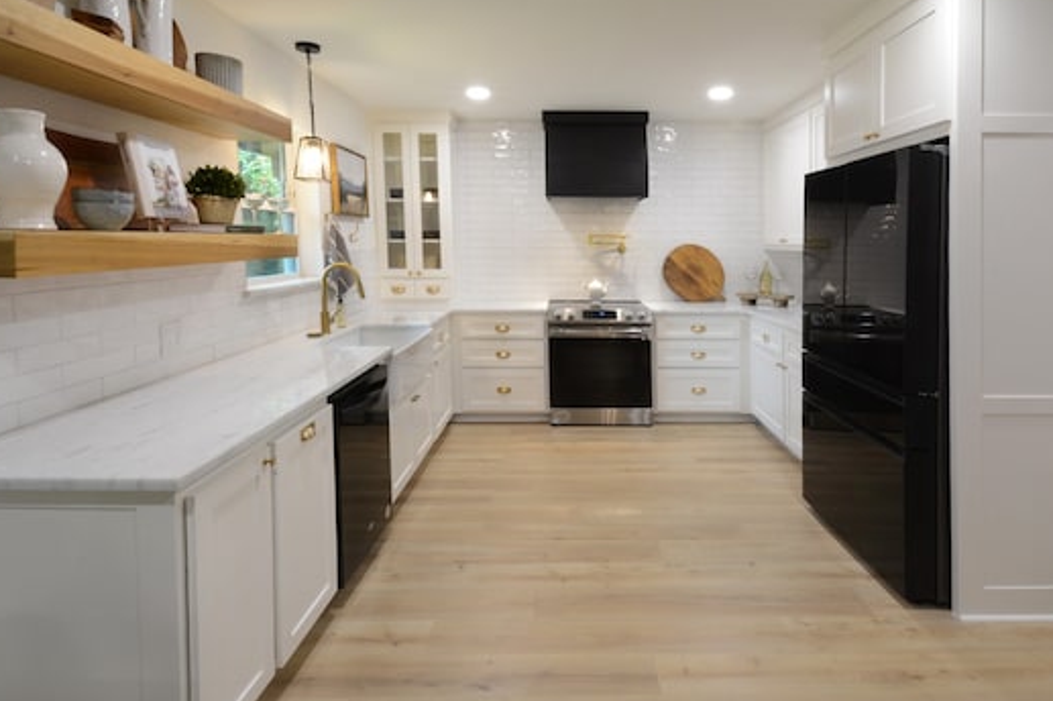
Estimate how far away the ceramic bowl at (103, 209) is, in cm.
173.7
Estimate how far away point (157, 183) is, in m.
2.080
